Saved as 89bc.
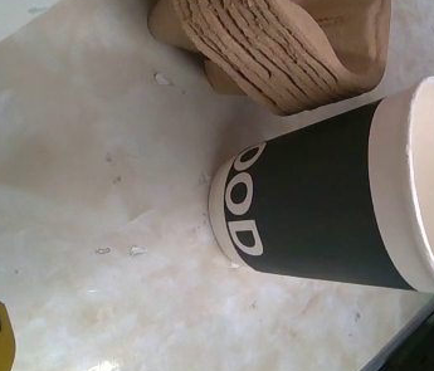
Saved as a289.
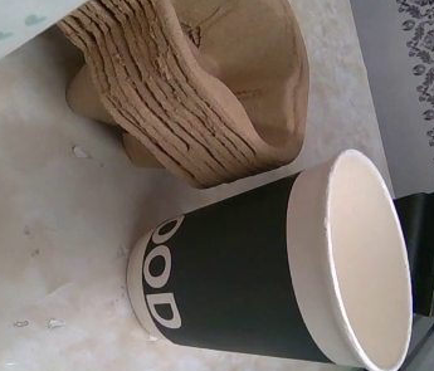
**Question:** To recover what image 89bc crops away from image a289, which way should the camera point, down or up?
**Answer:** Up

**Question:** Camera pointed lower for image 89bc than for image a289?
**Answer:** Yes

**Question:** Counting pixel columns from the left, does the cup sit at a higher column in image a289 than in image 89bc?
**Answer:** No

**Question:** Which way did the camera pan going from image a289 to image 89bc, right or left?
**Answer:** Left

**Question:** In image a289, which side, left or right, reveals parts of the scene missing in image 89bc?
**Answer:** Right

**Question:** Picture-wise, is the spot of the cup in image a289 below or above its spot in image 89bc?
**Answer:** Below

